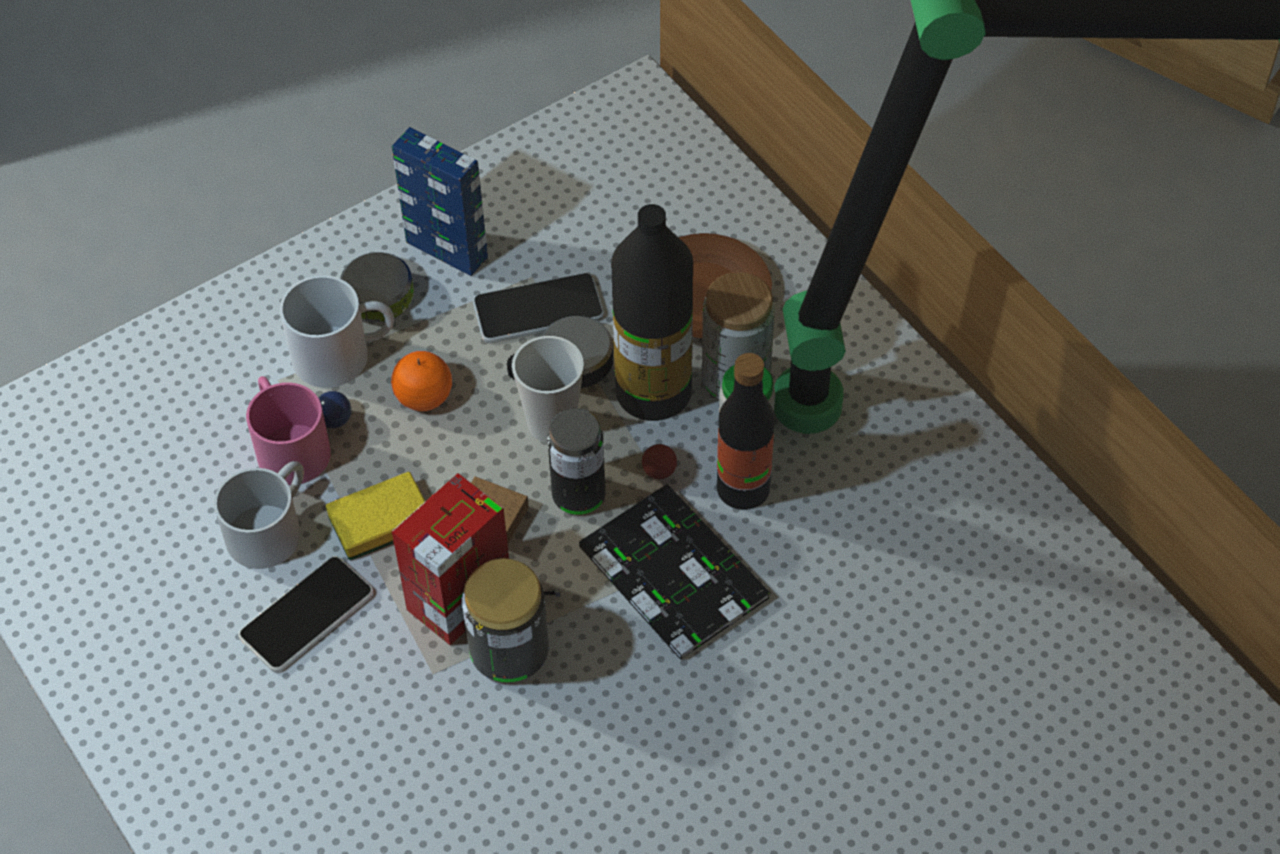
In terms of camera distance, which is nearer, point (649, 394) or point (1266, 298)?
point (649, 394)

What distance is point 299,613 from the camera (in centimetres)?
242.8

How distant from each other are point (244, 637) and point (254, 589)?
0.065 meters

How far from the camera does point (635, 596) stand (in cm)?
243.1

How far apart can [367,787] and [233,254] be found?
151.8 cm

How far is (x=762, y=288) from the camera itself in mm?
2493

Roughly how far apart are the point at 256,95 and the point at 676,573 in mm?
1712

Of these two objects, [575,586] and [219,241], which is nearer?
[575,586]

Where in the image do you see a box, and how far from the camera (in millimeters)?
(440, 200), 2613 millimeters

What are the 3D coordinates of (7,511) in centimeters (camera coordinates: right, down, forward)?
(-70.5, 9.4, 251.6)

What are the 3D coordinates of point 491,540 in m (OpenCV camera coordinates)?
(-0.154, 0.118, 2.342)

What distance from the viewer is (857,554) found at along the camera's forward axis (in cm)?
247.2

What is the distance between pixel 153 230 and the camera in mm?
3669

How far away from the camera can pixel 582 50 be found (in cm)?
388.9

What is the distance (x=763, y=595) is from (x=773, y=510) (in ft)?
0.386

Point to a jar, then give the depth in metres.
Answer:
(505, 620), 2.285 metres

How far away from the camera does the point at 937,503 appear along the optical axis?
2509 millimetres

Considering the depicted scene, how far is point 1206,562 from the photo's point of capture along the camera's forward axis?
2.396m

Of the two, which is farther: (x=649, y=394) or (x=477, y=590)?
(x=649, y=394)
